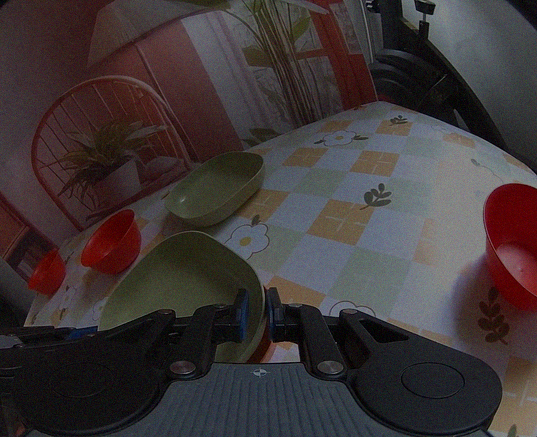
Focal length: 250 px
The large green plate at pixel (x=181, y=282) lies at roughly 19 cm from the camera.
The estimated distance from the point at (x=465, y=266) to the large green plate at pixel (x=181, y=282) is 24 cm.
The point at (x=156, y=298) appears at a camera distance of 19 cm.
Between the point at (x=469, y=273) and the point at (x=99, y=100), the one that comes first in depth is the point at (x=469, y=273).
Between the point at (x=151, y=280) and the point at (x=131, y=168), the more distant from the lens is the point at (x=131, y=168).
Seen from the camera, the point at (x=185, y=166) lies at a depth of 61 cm.
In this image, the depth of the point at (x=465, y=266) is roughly 16 cm.
